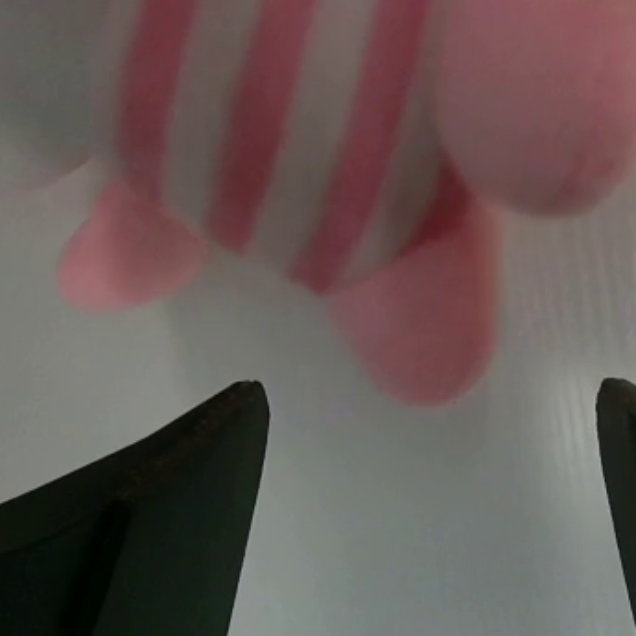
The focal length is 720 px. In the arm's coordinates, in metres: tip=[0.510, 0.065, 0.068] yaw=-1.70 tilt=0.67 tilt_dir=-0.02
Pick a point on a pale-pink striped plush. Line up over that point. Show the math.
Pale-pink striped plush: pixel (323, 85)
Where the gripper would land: (445, 347)
Gap right in the image: about -0.015 m
Gap up in the image: about 0.062 m
Image right, in the arm's axes = (cos(yaw), sin(yaw)) = (cos(-1.70), sin(-1.70)) = (-0.129, -0.992)
Image up, in the arm's axes = (-sin(yaw), cos(yaw)) = (0.992, -0.129)
Move = gap right * image right + gap up * image up = -0.015 * (-0.129, -0.992) + 0.062 * (0.992, -0.129) = (0.063, 0.007) m
Goal = tip + move = (0.510, 0.065) + (0.063, 0.007) = (0.573, 0.072) m
Length of the move = sqrt(0.063^2 + 0.007^2) = 0.063 m
Lined up before moving (within 0.02 m)? 0.063 >= 0.02, so no
